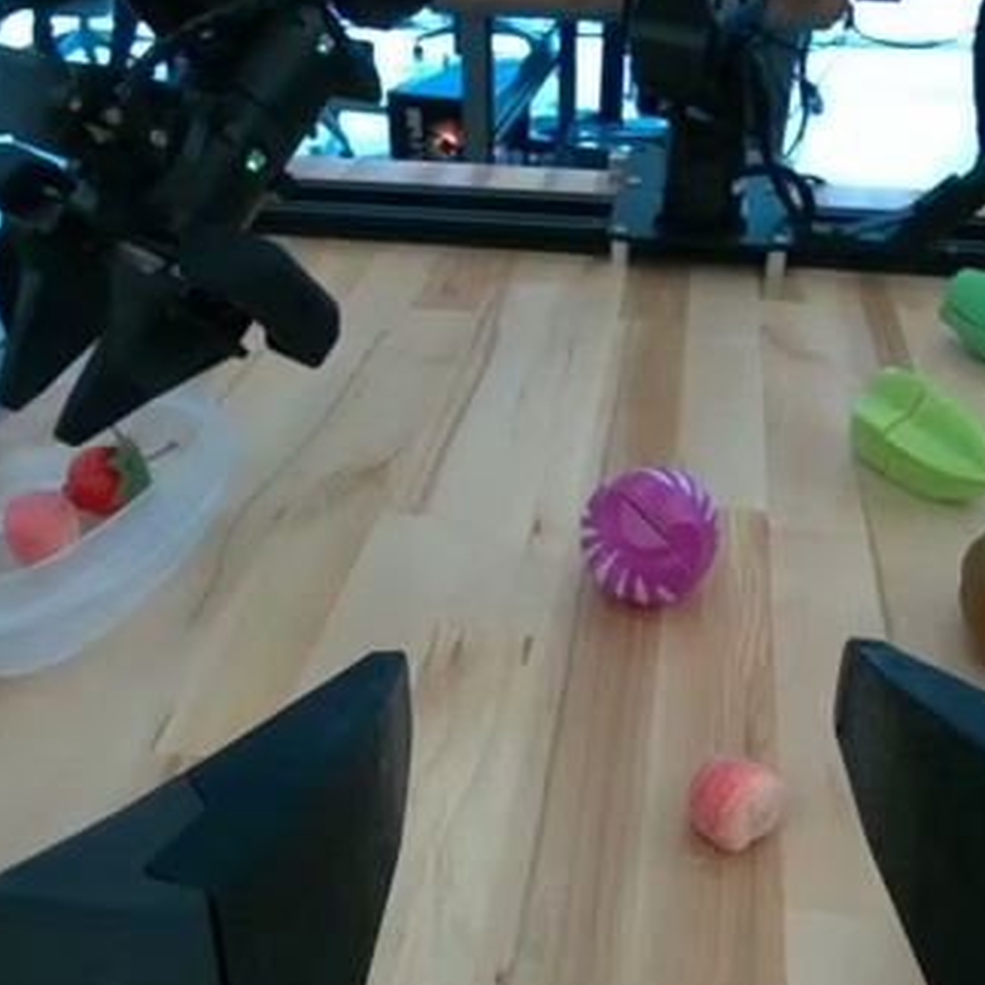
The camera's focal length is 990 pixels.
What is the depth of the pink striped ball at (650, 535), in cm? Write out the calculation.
True span ≈ 5.5 cm
Edge pixels: (650, 466), (650, 606)
Span in pixels = 606 − 466 = 140 px
Distance = focal length × true span / span in pixels = 990 × 5.5 / 140 = 38.9 cm
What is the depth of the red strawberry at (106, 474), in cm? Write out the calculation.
True span ≈ 3.6 cm
Edge pixels: (75, 506), (135, 446)
Span in pixels = √((135 − 75)² + (506 − 446)²) = 85 px
Distance = focal length × true span / span in pixels = 990 × 3.6 / 85 = 41.9 cm
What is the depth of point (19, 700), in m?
0.360
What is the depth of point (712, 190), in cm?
66.9
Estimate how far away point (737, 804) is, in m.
0.298
